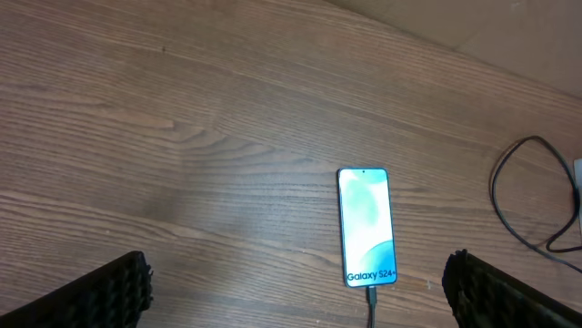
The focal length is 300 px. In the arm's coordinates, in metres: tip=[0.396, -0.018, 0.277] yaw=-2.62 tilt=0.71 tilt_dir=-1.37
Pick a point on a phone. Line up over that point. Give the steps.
Phone: pixel (368, 245)
Spot straight below the gripper: (229, 237)
Offset right in the picture: about 0.184 m
Offset up in the picture: about -0.010 m
Picture right, in the arm's axes = (cos(yaw), sin(yaw)) = (cos(-2.62), sin(-2.62)) = (-0.867, -0.498)
Picture up, in the arm's axes = (-sin(yaw), cos(yaw)) = (0.498, -0.867)
Move = offset right * picture right + offset up * picture up = 0.184 * (-0.867, -0.498) + (-0.010) * (0.498, -0.867) = (-0.165, -0.083) m
Goal = tip + move = (0.396, -0.018) + (-0.165, -0.083) = (0.231, -0.101) m
Length of the move = sqrt((-0.165)^2 + (-0.083)^2) = 0.185 m
Lined up before moving (within 0.02 m)? 0.185 >= 0.02, so no
